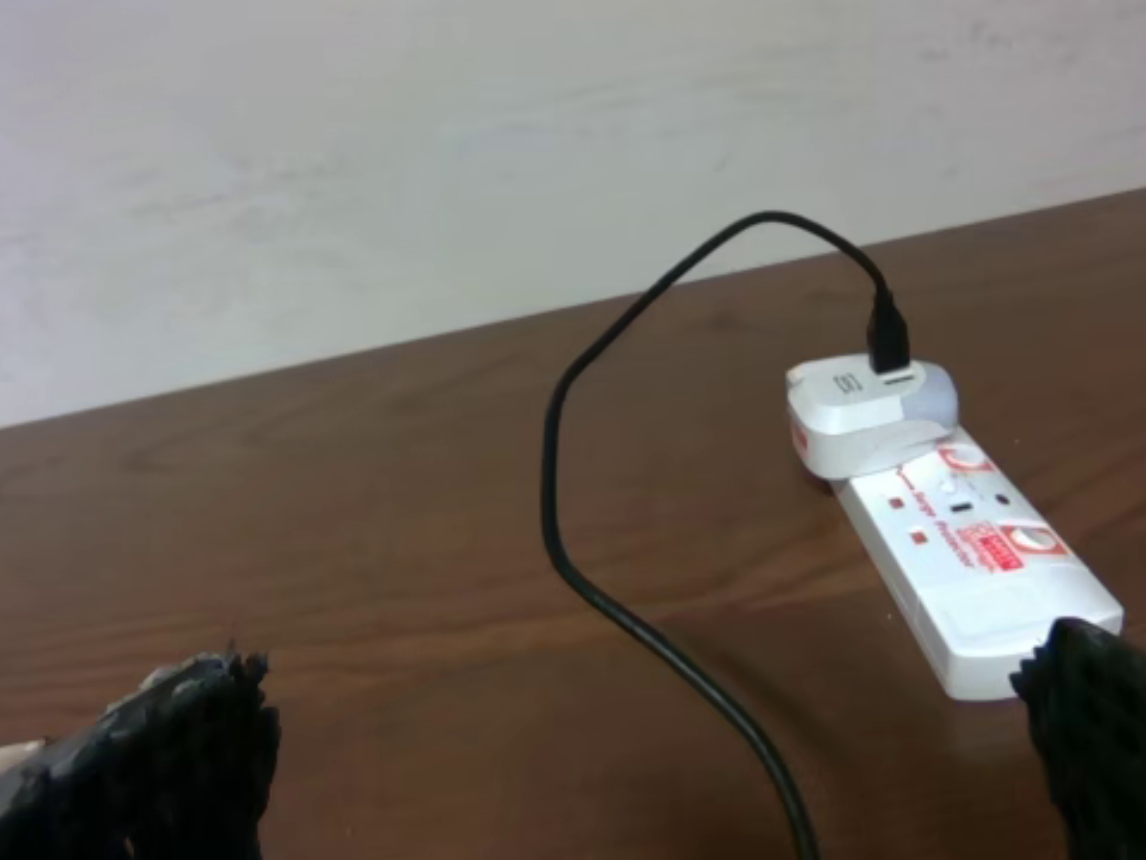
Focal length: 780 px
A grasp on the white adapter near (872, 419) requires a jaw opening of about 0.070 m.
